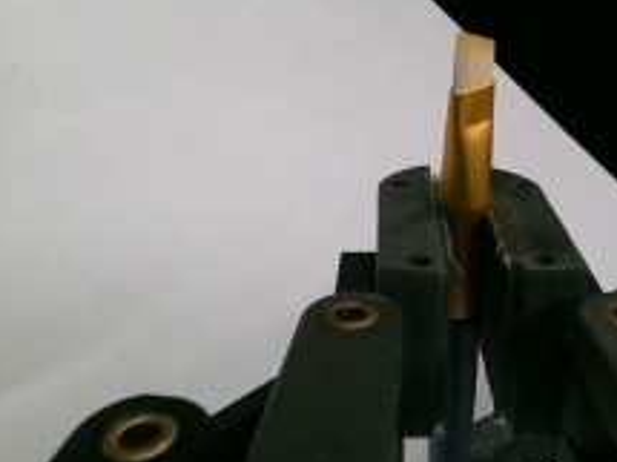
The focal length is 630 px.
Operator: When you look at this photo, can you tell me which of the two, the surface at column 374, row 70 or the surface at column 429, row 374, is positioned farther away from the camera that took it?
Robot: The surface at column 374, row 70 lies farther out.
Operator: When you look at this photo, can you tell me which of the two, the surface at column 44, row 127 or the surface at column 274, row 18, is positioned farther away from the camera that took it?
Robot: The surface at column 274, row 18 lies farther out.
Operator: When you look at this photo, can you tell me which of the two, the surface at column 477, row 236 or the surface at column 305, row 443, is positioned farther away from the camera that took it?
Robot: The surface at column 477, row 236 lies farther out.
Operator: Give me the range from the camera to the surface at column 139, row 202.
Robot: I'd say 9.8 inches.
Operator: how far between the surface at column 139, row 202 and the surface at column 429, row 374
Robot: Estimated: 7.4 inches.
